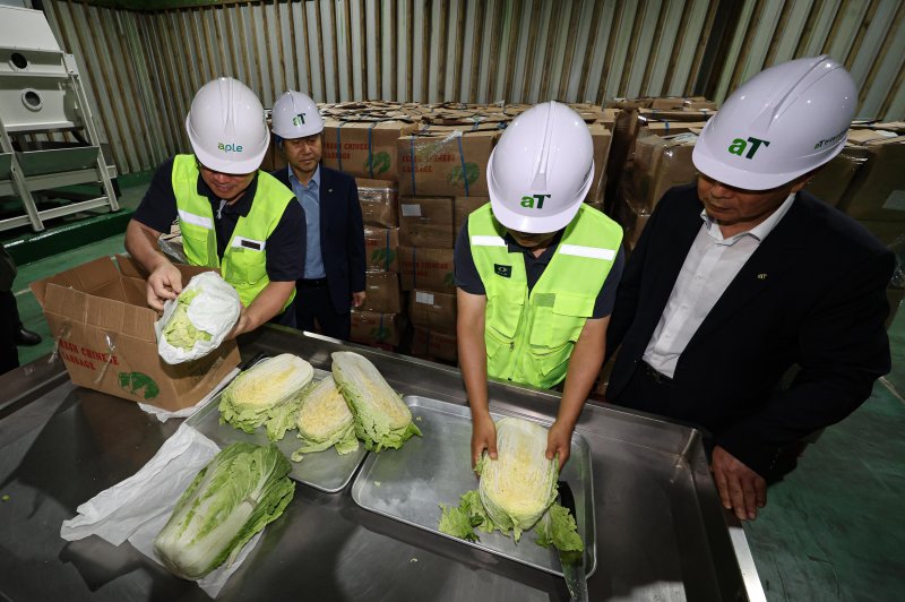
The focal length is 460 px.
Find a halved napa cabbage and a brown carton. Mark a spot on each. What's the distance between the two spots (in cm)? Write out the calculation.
Halved napa cabbage: at (515, 492), depth ≈ 83.4 cm
Brown carton: at (121, 338), depth ≈ 94.9 cm
Offset in the image plane ≈ 84.8 cm
Depth offset = 94.9 - 83.4 = 11.5 cm
Straight-line distance = √(offset in the image plane² + depth offset²) = √(84.8² + 11.5²) = 85.6 cm
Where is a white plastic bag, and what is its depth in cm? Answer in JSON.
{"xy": [200, 317], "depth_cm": 90.7}
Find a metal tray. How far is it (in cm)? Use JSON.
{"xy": [454, 475], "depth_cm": 93.4}
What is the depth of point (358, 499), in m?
0.873
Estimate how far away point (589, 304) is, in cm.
108.1
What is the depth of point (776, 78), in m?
0.914
